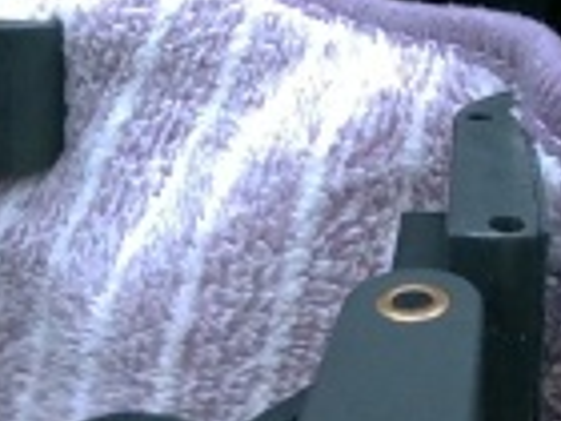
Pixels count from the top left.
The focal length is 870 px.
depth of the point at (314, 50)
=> About 13.7 centimetres from the camera.
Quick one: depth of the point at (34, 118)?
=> Close to 13.0 centimetres.
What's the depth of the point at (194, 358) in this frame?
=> Depth: 12.5 centimetres.
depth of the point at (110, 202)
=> Around 13.4 centimetres.
